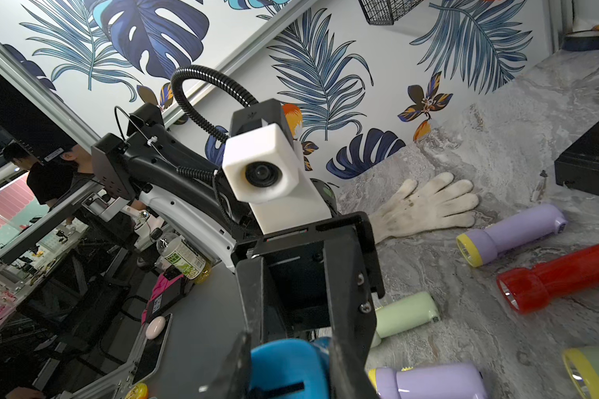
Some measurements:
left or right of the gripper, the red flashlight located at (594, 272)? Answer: Right!
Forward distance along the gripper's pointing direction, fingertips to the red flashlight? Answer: That'd be 161 millimetres.
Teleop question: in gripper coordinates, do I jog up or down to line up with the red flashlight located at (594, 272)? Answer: The gripper should go down.
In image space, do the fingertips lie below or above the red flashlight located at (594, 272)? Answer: The fingertips appear below the red flashlight located at (594, 272) in the picture.
